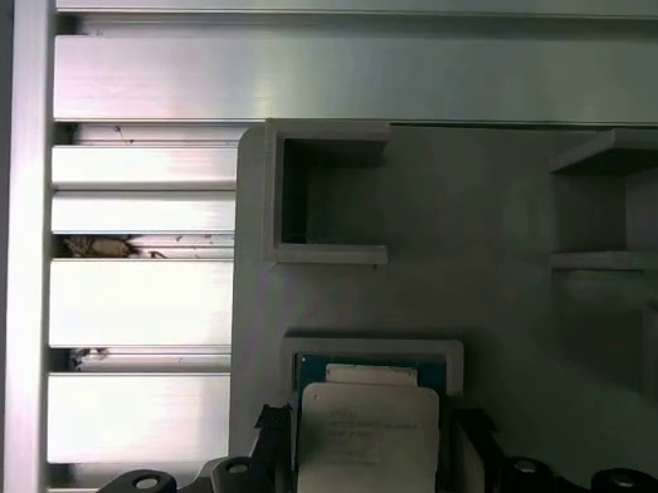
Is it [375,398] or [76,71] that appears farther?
[76,71]

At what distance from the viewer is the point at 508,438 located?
0.553ft

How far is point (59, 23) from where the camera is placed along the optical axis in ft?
0.587

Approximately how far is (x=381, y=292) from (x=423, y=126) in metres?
0.062

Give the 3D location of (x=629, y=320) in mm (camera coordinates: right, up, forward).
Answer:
(104, -26, 168)

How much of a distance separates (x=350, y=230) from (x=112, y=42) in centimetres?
10.8

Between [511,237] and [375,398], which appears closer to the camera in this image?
[375,398]

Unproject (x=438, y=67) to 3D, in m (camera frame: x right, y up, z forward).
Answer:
(0.039, 0.064, 0.175)

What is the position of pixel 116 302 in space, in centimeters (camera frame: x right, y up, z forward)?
(-7.4, -2.0, 17.6)

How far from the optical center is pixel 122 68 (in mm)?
176

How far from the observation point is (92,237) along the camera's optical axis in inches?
7.07

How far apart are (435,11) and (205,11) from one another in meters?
0.083

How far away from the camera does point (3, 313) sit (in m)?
0.177

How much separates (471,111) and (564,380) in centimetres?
9.9

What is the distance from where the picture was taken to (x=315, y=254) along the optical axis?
0.131 meters

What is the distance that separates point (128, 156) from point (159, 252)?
0.035 metres

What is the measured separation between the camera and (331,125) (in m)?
0.134

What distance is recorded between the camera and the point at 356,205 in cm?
17.0

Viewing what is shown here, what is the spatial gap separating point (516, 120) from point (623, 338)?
85mm

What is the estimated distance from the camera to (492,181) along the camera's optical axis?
0.555 ft
